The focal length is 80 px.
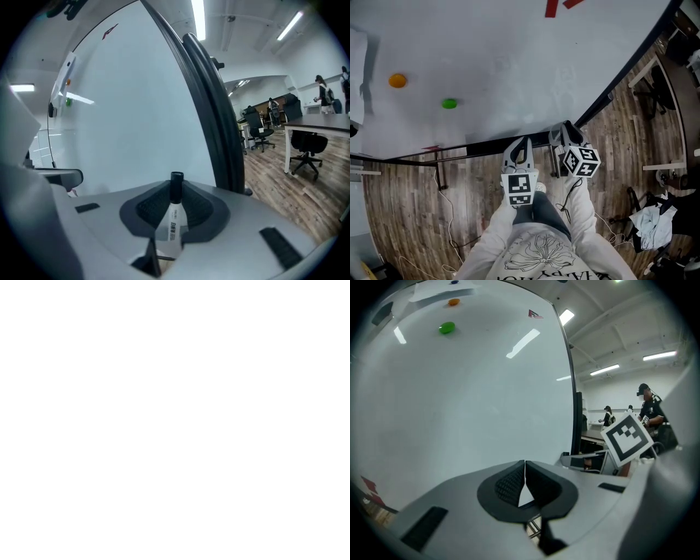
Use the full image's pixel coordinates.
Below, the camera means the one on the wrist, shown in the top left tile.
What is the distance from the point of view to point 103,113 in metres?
0.118

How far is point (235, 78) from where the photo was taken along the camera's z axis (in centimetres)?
219.2

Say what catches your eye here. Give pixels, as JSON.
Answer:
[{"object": "desk", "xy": [322, 127]}, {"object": "office chair", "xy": [307, 148]}, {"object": "whiteboard marker", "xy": [173, 216]}]

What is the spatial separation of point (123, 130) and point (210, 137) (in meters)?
0.137

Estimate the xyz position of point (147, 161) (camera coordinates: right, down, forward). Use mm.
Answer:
(-47, 35, 126)

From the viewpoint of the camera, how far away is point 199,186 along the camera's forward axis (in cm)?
8.7

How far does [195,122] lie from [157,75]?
89 millimetres

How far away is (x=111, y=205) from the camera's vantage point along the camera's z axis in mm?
40

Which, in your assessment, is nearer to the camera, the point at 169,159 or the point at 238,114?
the point at 169,159

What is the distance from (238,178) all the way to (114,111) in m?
0.216

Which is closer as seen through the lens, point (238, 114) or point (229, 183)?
point (229, 183)

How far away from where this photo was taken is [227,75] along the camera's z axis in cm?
222.8

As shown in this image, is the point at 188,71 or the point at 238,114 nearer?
the point at 188,71

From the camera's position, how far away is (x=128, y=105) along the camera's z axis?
0.112 metres

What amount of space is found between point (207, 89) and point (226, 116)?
41mm

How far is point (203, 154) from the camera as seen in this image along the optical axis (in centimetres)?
10.6

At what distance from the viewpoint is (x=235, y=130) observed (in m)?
0.087

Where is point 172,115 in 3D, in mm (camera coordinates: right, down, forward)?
(-7, -32, 106)
